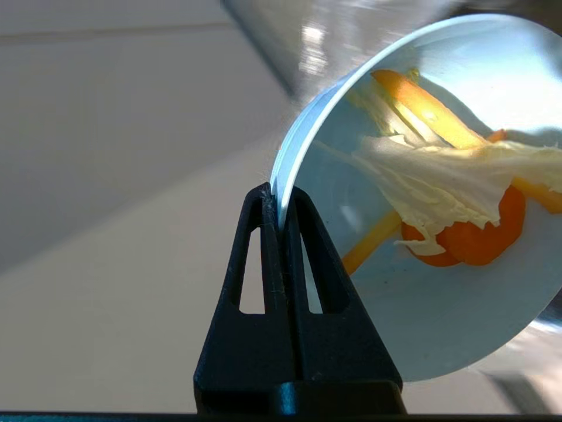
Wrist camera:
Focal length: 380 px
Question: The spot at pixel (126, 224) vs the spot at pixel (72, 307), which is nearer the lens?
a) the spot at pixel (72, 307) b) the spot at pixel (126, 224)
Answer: a)

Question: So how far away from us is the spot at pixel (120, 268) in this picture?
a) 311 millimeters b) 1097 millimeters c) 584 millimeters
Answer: a)

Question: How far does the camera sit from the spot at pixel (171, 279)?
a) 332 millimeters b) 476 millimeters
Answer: a)

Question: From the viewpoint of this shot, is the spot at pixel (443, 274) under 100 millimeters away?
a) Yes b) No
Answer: b)

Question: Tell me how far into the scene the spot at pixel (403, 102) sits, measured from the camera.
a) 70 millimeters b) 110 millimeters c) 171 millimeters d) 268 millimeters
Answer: c)

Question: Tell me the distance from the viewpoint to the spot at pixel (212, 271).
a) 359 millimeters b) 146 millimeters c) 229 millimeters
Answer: a)

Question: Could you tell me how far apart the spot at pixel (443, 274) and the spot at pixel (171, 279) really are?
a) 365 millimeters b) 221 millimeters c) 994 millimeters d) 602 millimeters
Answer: b)

